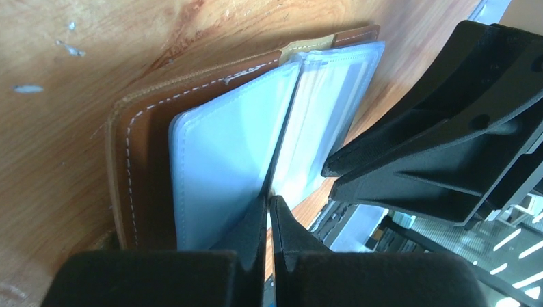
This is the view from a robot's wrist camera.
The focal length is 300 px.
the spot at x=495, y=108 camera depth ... 13.8 centimetres
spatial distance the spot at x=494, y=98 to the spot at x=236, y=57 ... 12.6 centimetres
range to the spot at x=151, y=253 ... 3.4 centimetres
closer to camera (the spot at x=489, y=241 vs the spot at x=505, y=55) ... The spot at x=505, y=55
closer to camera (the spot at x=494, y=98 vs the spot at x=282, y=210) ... The spot at x=282, y=210
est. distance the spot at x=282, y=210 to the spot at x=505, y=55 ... 15.2 centimetres
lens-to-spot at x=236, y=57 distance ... 9.5 centimetres
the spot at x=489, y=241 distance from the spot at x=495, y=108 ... 462.0 centimetres
